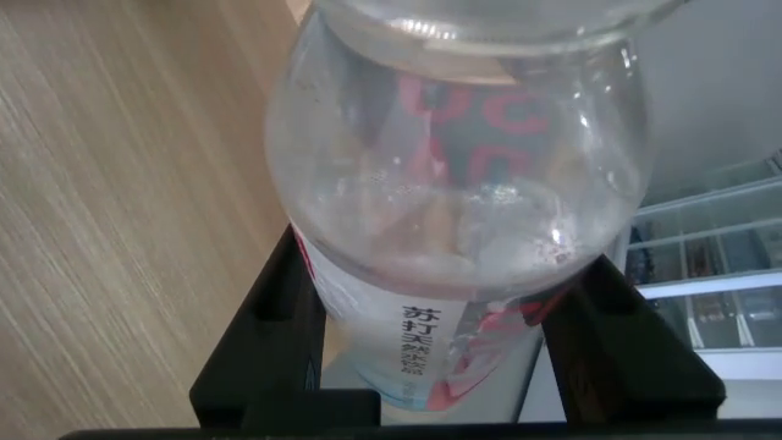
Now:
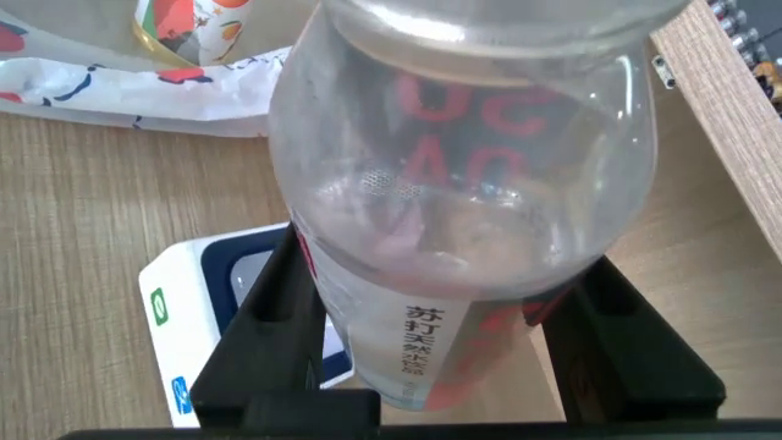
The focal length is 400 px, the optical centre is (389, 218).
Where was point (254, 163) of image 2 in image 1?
out of view
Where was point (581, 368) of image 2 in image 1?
on the gripper
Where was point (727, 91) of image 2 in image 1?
out of view
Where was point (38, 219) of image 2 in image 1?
out of view
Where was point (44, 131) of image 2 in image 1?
out of view
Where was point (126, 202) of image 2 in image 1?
out of view
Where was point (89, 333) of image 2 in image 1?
out of view
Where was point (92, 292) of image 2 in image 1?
out of view
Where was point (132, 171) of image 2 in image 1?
out of view
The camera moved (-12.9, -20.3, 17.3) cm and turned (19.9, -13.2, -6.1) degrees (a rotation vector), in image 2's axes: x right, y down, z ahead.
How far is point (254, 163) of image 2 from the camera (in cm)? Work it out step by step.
Same point in image 1: out of view, so can't triangulate
Depth ≈ 30.6 cm
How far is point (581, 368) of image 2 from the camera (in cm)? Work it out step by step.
Same point in image 1: it moves with the camera, so can't triangulate
Depth ≈ 8.1 cm
